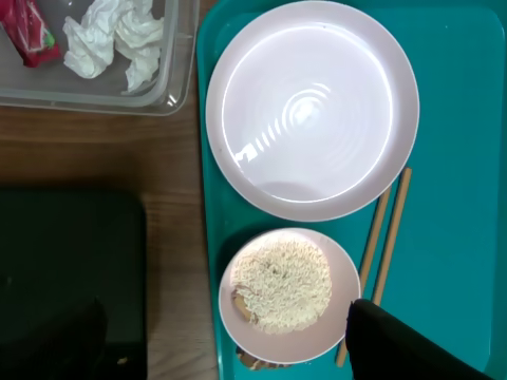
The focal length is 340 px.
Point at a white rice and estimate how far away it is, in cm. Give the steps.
Position in the image: (282, 270)
Endpoints: (262, 238), (307, 327)
Span in pixels = √((307 - 262)² + (327 - 238)²) = 100 px
Physical span ≈ 9.5 cm
Distance from the camera = focal length × physical span / span in pixels = 340 × 9.5 / 100 = 32.3 cm
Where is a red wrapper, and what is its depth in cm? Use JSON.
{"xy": [23, 19], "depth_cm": 25.7}
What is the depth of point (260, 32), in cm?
28.4
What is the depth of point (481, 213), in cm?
33.7
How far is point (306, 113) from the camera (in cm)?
30.7
